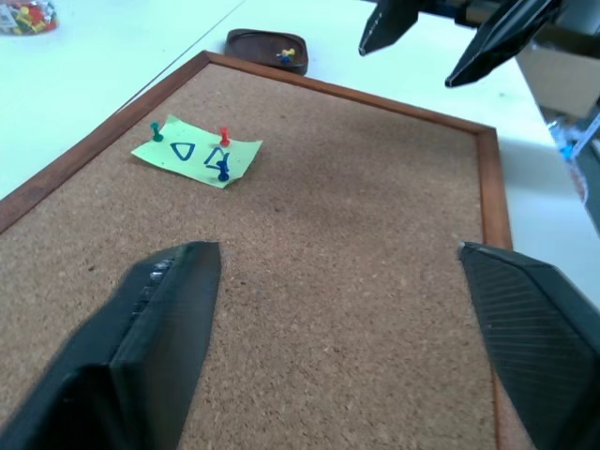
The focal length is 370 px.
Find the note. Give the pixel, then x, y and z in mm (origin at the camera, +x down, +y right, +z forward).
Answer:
[197,151], at (-54, -73, 262)

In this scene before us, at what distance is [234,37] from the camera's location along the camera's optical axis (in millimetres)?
410

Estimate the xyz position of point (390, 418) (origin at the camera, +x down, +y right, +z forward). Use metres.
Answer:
(0.081, 0.038, 0.155)

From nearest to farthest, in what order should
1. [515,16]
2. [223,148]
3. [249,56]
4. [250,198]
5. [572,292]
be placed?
[572,292] → [515,16] → [250,198] → [223,148] → [249,56]

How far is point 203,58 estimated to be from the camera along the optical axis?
0.362 meters

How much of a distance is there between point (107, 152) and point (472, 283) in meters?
0.245

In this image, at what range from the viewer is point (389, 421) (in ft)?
0.507

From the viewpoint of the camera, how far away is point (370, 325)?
185mm

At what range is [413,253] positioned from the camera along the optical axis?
22.2 cm

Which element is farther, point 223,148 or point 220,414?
point 223,148

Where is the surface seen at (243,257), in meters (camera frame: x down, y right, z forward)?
(0.017, -0.031, 0.205)

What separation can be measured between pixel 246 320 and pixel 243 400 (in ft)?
0.124

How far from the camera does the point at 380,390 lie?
163mm

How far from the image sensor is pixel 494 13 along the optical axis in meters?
0.189

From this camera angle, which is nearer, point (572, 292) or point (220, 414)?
point (572, 292)

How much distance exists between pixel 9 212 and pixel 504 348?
24.3 cm

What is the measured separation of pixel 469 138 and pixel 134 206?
0.280 metres

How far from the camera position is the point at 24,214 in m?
0.205
